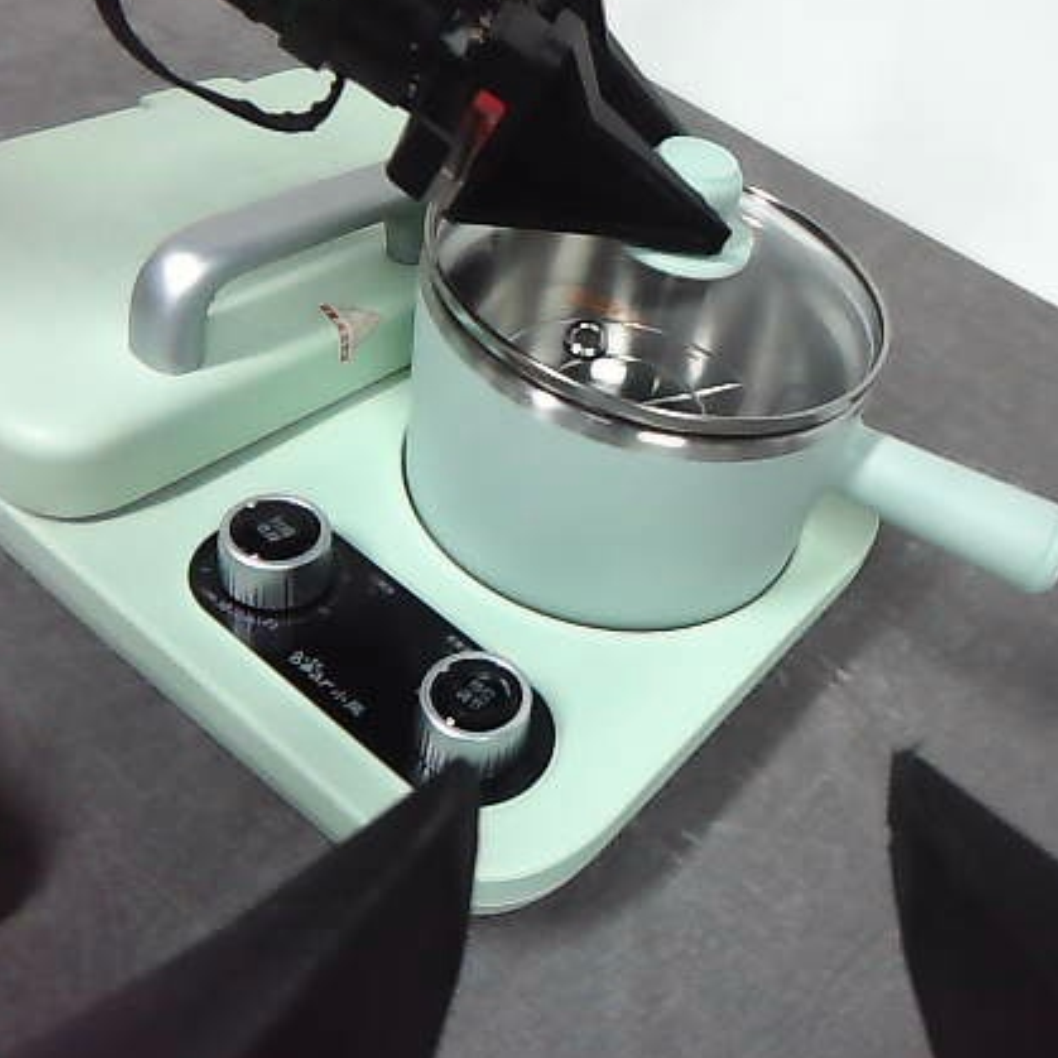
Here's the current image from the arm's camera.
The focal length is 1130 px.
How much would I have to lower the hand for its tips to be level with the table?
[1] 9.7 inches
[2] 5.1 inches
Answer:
1
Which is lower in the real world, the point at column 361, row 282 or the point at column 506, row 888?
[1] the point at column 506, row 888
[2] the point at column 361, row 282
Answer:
1
